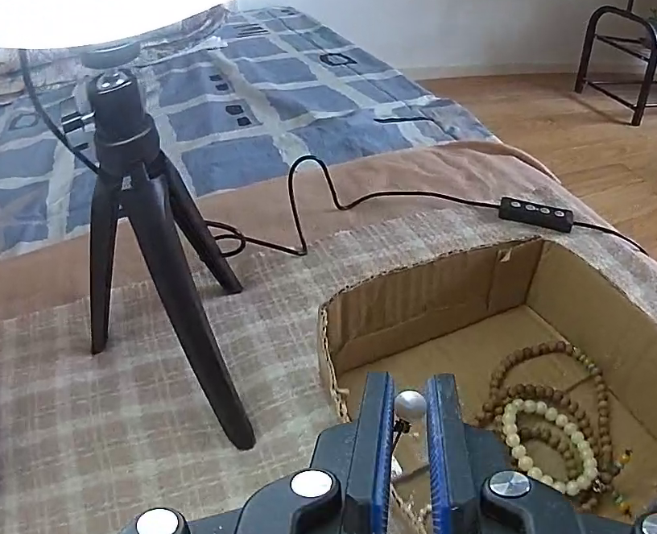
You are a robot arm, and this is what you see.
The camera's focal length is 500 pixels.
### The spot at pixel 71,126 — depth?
19.8 centimeters.

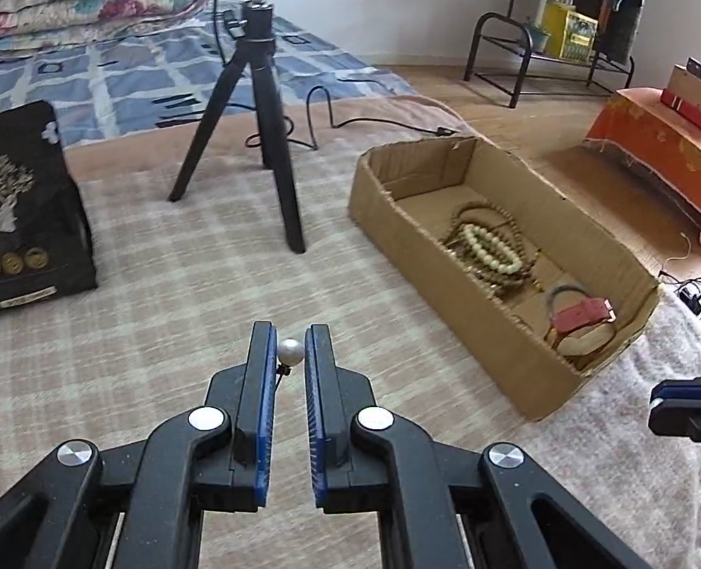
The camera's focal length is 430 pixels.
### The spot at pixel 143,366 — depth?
25.0 centimeters.

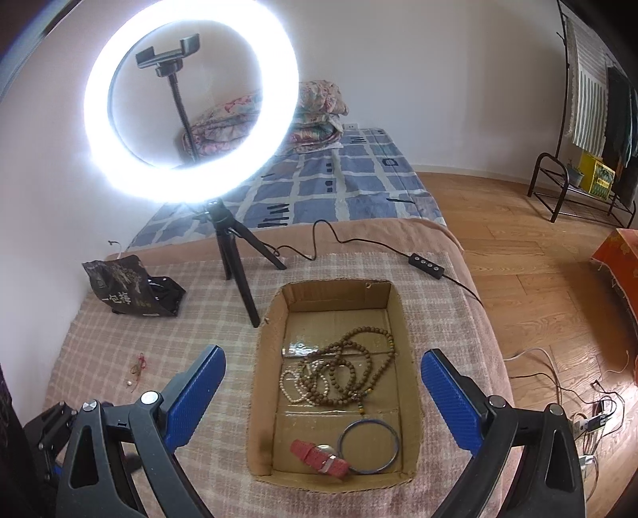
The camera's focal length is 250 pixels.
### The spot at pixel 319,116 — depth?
85.9 centimeters.

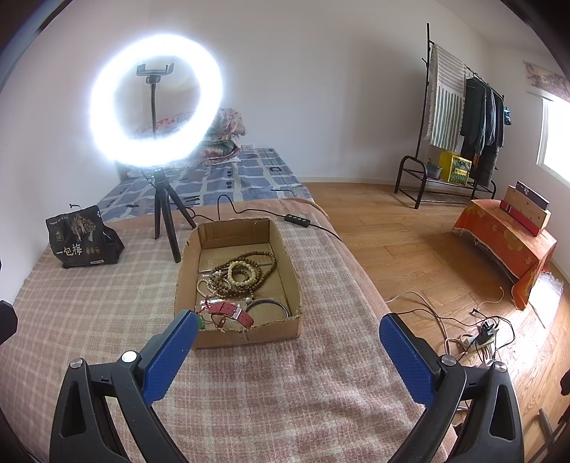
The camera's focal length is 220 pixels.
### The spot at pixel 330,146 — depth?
168.9 centimeters.

